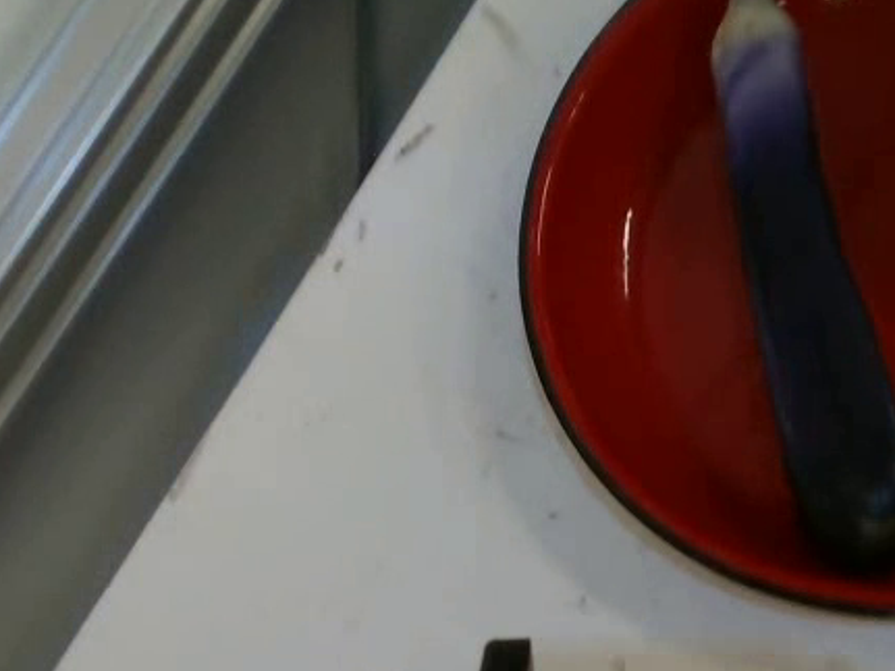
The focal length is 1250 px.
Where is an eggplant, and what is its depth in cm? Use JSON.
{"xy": [850, 453], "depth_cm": 36.0}
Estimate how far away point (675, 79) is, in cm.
44.2
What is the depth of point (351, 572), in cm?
44.3
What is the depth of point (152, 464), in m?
0.735
